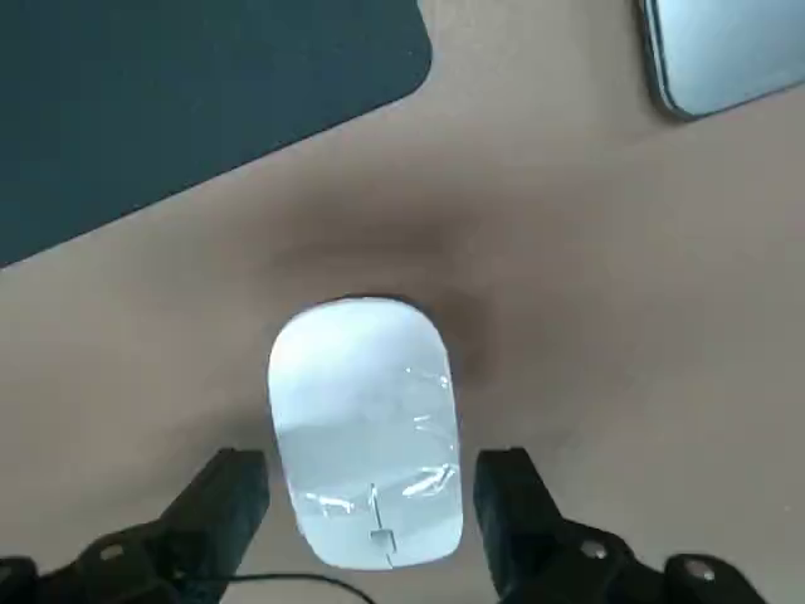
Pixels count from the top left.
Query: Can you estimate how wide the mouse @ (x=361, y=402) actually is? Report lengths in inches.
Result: About 2.3in across.
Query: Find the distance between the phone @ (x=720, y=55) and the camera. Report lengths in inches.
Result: 5.0in or so.
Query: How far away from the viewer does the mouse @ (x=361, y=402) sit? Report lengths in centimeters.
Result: Close to 15.1cm.
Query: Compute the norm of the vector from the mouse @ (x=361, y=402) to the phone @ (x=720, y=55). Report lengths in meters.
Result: roughly 0.138m
